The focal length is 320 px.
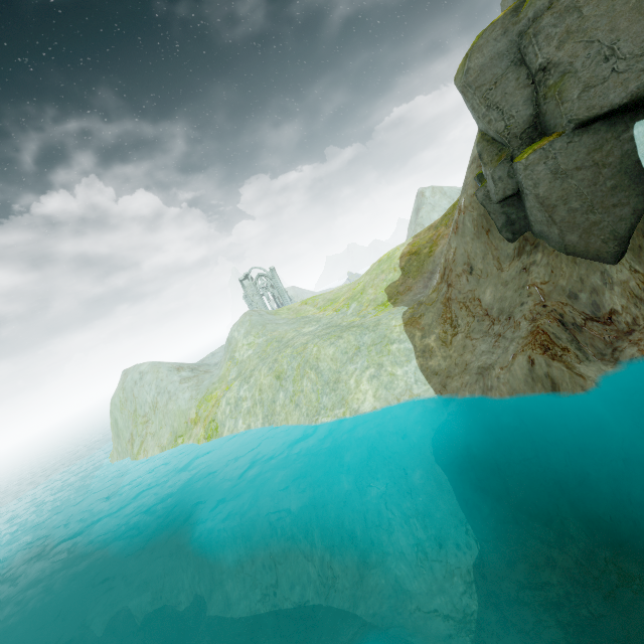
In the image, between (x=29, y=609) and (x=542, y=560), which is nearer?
(x=542, y=560)

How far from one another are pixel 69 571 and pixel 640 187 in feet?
154

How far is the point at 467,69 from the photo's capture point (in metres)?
13.0

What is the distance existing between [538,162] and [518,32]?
4.94 meters

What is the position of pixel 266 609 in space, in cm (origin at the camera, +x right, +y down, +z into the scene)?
(-285, 1464, 1641)

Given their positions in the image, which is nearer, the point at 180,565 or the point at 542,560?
the point at 542,560

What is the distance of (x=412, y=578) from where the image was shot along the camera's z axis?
40.9 ft

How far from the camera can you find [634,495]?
10.1 meters

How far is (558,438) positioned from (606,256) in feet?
23.5

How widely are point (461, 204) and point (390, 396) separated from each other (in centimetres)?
1131

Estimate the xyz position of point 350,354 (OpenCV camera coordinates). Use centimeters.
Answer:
(187, 213, 2095)

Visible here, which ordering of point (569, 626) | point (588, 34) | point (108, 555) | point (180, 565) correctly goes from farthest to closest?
point (108, 555) > point (180, 565) > point (588, 34) > point (569, 626)

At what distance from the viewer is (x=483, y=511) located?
12.6m

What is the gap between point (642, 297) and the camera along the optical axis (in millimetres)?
11883

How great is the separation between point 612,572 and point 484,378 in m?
6.87

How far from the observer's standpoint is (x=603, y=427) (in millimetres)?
10859

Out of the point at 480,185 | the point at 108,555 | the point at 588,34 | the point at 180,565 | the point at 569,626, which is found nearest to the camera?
the point at 569,626

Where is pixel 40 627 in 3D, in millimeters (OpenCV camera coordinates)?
(-22832, 24793, 26141)

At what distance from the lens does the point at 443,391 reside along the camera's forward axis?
15422mm

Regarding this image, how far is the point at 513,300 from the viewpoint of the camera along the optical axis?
47.6ft

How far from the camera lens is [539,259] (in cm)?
1389

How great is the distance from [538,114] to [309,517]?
67.4ft

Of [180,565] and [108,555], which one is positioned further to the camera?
[108,555]
